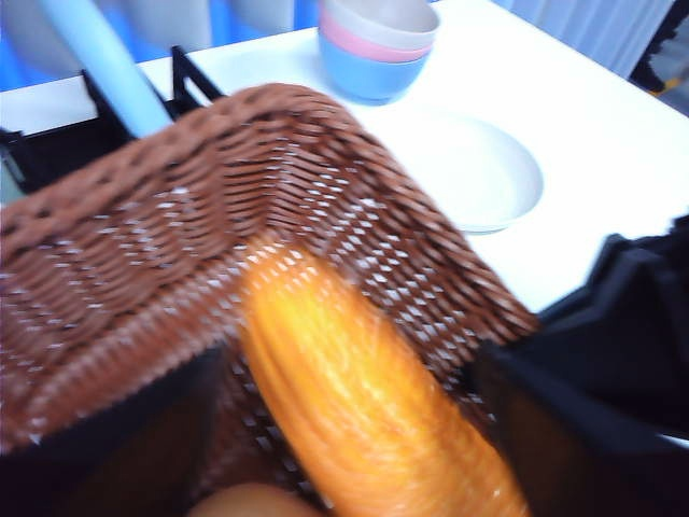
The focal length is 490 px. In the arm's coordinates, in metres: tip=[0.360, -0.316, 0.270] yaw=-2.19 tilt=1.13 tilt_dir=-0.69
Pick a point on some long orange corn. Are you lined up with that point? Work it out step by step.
Long orange corn: at (369, 422)
Going straight down, the gripper lands at: (320, 478)
Error right in the image ≈ 0.019 m
Error up in the image ≈ 0.020 m
Image right, in the arm's axes = (cos(yaw), sin(yaw)) = (cos(-2.19), sin(-2.19)) = (-0.580, -0.814)
Image up, in the arm's axes = (-sin(yaw), cos(yaw)) = (0.814, -0.580)
Move = error right × image right + error up × image up = 0.019 × (-0.580, -0.814) + 0.020 × (0.814, -0.580) = (0.005, -0.027) m
Goal = tip + move = (0.360, -0.316) + (0.005, -0.027) = (0.365, -0.343) m
Distance to move = √(0.005² + (-0.027)²) = 0.027 m
Lined up (within 0.02 m)? 0.027 ≥ 0.02, so no
